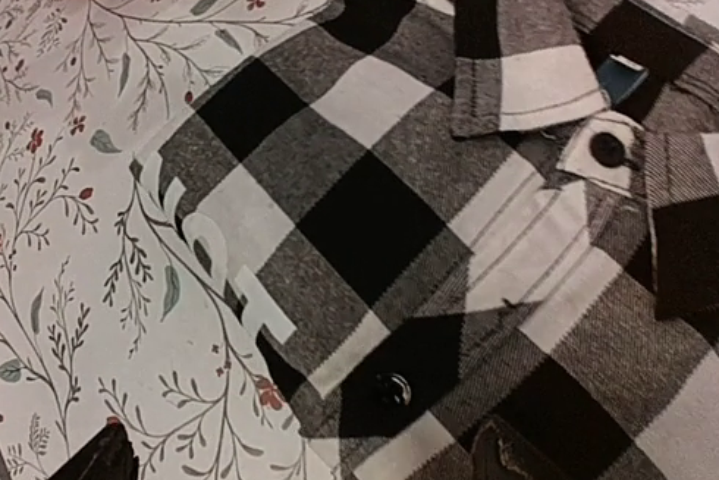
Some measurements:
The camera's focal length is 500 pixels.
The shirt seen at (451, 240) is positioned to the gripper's right.
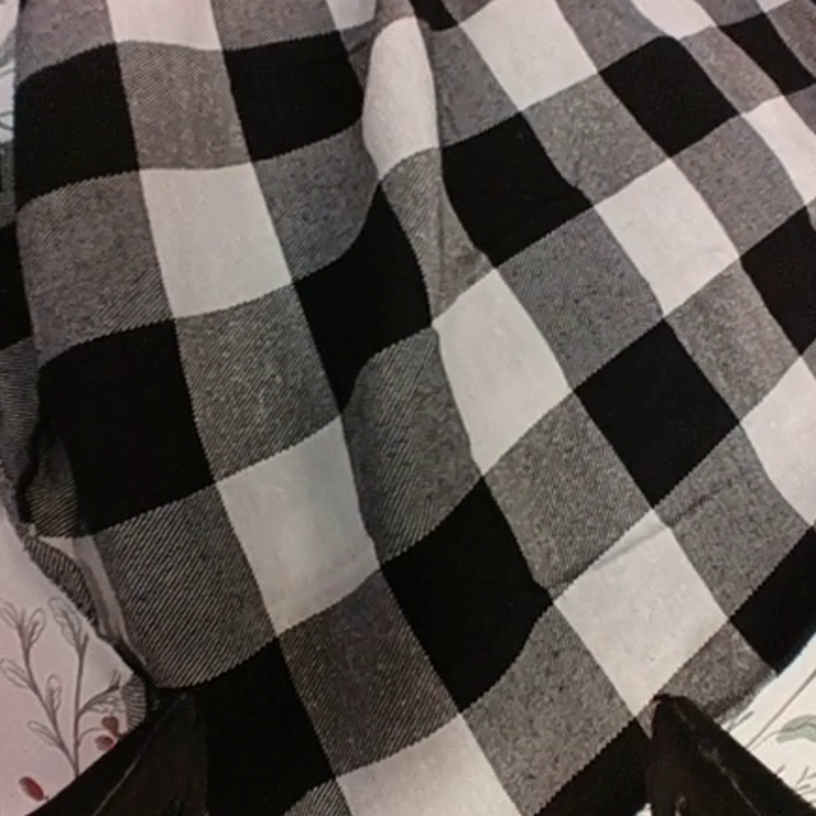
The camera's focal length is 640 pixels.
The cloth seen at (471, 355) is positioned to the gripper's right.
